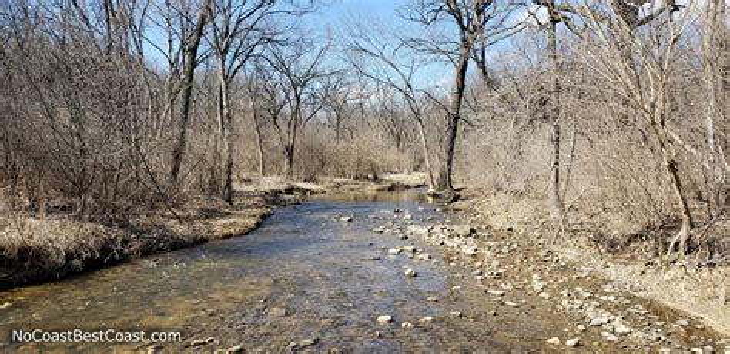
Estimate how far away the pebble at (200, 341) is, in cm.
606.6
